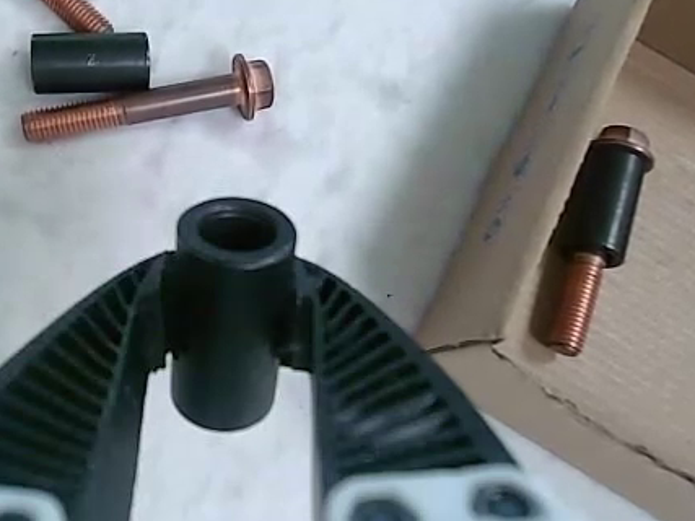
teleop here, will the upright black sleeve seen at 231,349 fit between the pads at 1.8 inches open? Yes or no? Answer: Yes.
Of the upright black sleeve seen at 231,349 and the cardboard box seen at 555,90, which has the smaller depth? Answer: The upright black sleeve is closer.
Can you estimate how far the cardboard box seen at 555,90 is from the upright black sleeve seen at 231,349? A rough figure will do. Answer: Looks like 6 inches.
